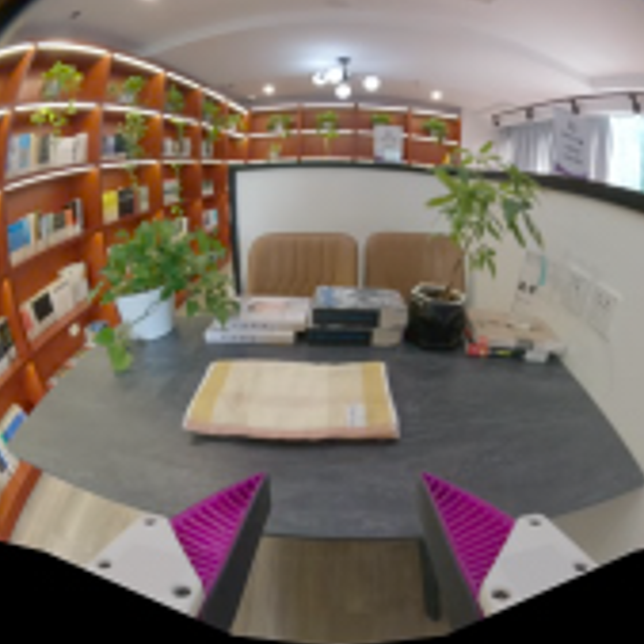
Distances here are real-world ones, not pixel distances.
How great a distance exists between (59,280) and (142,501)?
74.59 inches

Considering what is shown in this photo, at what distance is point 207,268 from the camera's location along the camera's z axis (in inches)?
30.16

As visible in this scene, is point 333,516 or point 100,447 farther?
point 100,447

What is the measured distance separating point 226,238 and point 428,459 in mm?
4284

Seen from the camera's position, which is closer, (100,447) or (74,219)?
(100,447)

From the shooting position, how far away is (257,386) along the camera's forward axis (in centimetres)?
56.8

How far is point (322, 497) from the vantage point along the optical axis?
38.0 cm

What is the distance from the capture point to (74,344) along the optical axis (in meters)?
1.794

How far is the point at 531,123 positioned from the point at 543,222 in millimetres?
3604

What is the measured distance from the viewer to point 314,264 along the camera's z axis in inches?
48.27

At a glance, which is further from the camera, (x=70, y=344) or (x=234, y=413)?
(x=70, y=344)

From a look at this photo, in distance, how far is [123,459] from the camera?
1.366 feet

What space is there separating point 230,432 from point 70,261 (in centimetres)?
209.6

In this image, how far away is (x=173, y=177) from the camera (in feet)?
9.131

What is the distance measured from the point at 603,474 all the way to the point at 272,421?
21.85 inches

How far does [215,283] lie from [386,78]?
3532 mm

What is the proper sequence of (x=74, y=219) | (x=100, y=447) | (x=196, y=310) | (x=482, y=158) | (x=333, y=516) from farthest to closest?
(x=74, y=219), (x=196, y=310), (x=482, y=158), (x=100, y=447), (x=333, y=516)

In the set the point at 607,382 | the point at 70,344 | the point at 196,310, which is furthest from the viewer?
the point at 70,344

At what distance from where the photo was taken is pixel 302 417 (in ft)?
1.627

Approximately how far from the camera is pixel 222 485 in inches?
15.40

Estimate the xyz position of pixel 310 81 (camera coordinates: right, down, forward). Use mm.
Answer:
(-181, -2900, 3225)

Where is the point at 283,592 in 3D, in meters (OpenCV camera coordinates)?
(-0.141, 0.875, 0.813)

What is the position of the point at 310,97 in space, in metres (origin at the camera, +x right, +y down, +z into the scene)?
(-0.212, -3.285, 4.034)
